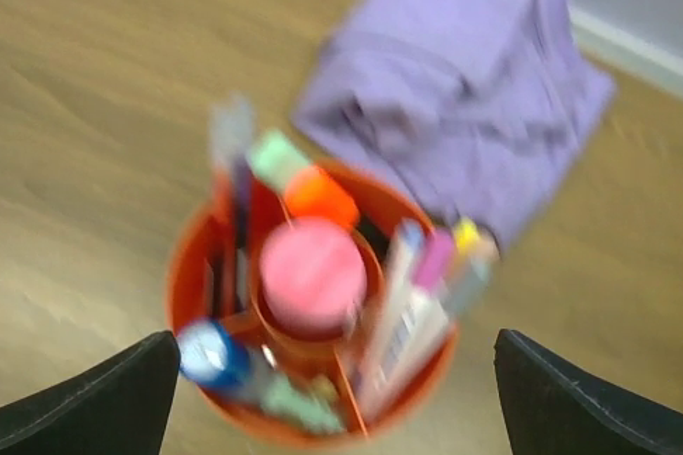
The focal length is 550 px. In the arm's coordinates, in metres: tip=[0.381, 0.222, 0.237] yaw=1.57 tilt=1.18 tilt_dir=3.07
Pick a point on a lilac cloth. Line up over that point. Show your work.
Lilac cloth: at (454, 87)
Spot straight below the gripper: (298, 391)
Offset right in the picture ≈ 0.105 m
Offset up in the picture ≈ 0.211 m
Picture right, in the arm's axes = (cos(yaw), sin(yaw)) = (cos(1.57), sin(1.57)) = (0.001, 1.000)
Picture up, in the arm's axes = (-sin(yaw), cos(yaw)) = (-1.000, 0.001)
Move = offset right × picture right + offset up × picture up = 0.105 × (0.001, 1.000) + 0.211 × (-1.000, 0.001) = (-0.211, 0.105) m
Goal = tip + move = (0.381, 0.222) + (-0.211, 0.105) = (0.170, 0.327) m
Length of the move = √((-0.211)² + 0.105²) = 0.236 m
Lined up to begin with (within 0.02 m)? 0.236 ≥ 0.02, so no
